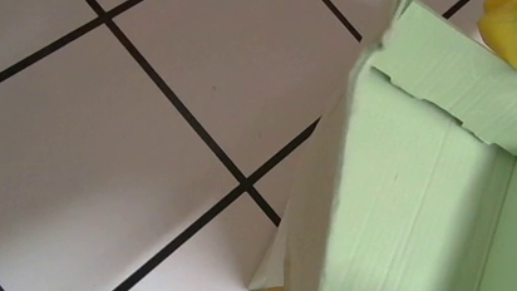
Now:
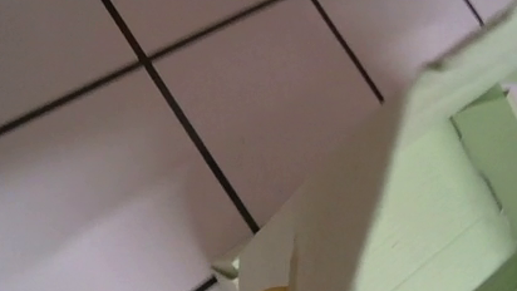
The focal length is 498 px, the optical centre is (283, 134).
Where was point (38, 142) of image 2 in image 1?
[3, 105]
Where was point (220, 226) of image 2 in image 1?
[198, 171]
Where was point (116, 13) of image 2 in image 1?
out of view
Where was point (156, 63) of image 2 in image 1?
[116, 18]
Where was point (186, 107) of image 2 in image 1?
[152, 58]
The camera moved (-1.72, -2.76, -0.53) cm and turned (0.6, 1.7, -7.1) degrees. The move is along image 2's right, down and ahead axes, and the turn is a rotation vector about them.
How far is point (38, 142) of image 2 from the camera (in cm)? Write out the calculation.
Same point in image 1: (3, 105)
Lens distortion: small
With the camera's turn undone = (3, 105) rotated by (-0.6, -1.7, 7.1) degrees = (-11, 74)
Shift in y = 74 - 142 = -68 px
Pixels from centre = 74 - 134 = -60 px
Depth = (focal length * move down - pixels from centre * move ahead) / shift = (498 * (-2.76) - (-60) * (-0.53)) / (-68) = (-1374.48 - 31.8) / (-68) = -1406.28 / (-68) = 20.7 cm
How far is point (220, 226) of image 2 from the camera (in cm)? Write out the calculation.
Same point in image 1: (198, 171)
Lens distortion: small
With the camera's turn undone = (198, 171) rotated by (-0.6, -1.7, 7.1) degrees = (178, 165)
Shift in y = 165 - 226 = -61 px
Pixels from centre = 165 - 134 = 31 px
Depth = (focal length * move down - pixels from centre * move ahead) / shift = (498 * (-2.76) - 31 * (-0.53)) / (-61) = (-1374.48 - (-16.43)) / (-61) = -1358.05 / (-61) = 22.3 cm
